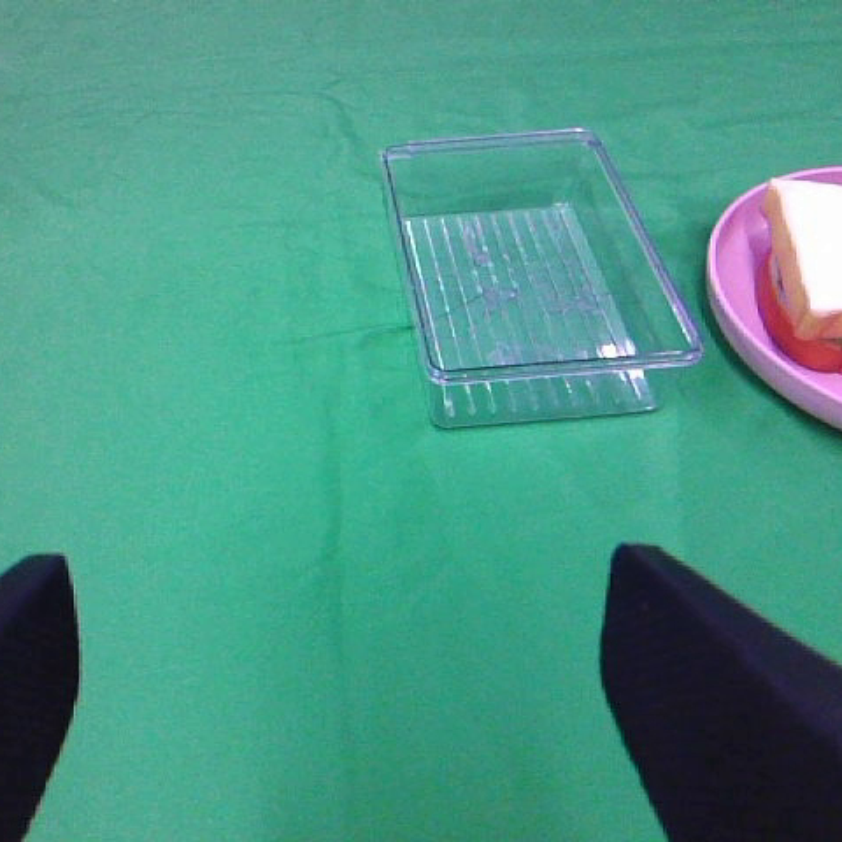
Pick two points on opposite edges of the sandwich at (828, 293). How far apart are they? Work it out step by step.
True size ~ 10.7 cm
Opposite edges: (828, 185), (828, 371)
Size in the image = 371 - 185 = 186 px
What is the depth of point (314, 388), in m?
0.466
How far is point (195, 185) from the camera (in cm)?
58.5
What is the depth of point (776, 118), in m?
0.624
